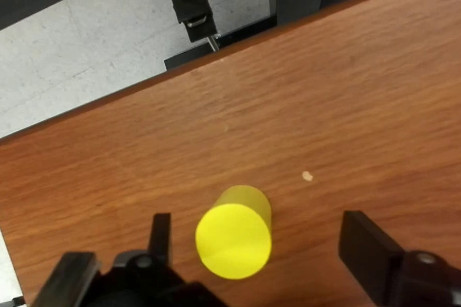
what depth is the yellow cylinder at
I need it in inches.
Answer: 5.8 in
